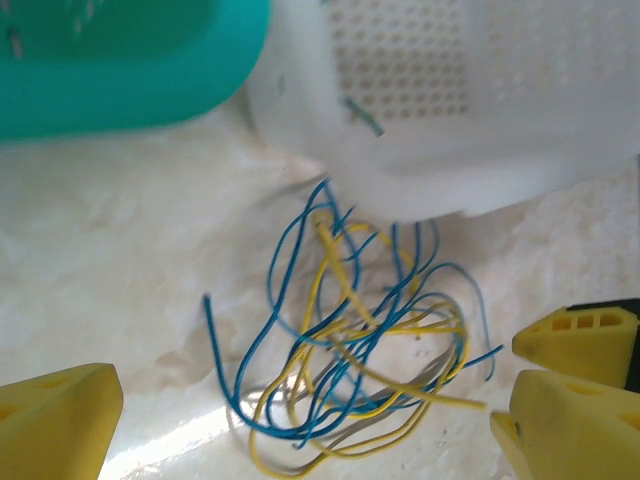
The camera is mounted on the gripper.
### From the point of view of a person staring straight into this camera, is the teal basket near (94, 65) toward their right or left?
right

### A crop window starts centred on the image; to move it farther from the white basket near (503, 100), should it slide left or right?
left

